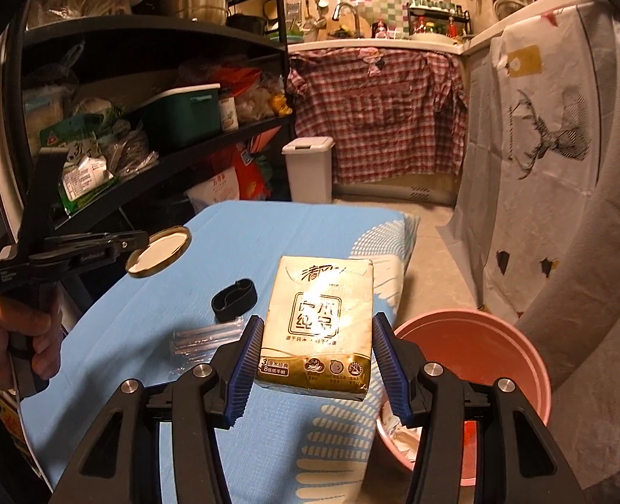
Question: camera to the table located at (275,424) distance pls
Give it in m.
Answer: Its depth is about 0.198 metres.

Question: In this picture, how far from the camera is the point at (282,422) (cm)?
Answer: Estimated at 19.9 centimetres.

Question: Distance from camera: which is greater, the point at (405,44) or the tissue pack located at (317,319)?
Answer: The point at (405,44).

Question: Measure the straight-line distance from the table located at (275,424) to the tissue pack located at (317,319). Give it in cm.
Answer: I'd say 15.7 centimetres.

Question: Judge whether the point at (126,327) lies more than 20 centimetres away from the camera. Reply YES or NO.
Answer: YES.

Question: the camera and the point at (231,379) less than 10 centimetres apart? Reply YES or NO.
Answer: YES.

